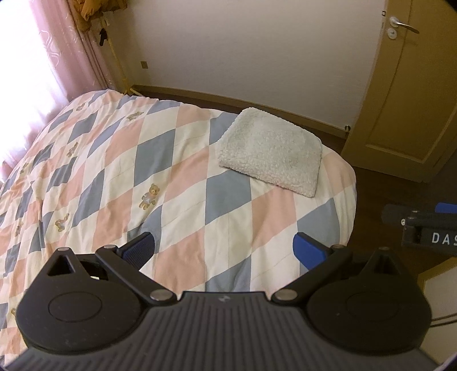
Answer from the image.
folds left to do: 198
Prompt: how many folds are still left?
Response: there are 198 folds left to do.

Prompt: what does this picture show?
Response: it shows a bed with a striped, patterned cover and a folded cream fleecy cloth near its far corner, with a plain wall and a door behind and a black gripper in front.

Prompt: Camera distance of the quilt @ x=119, y=171? (in centimetres)
Response: 61.9 cm.

Prompt: At what distance from the camera does the folded white fleecy garment @ x=271, y=155 appear? (in centimetres)
Response: I'd say 55.7 cm.

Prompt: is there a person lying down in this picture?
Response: no, there's nobody lying down in the picture.

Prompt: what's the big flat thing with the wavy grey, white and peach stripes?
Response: it's a bed with a patterned cover spread over it.

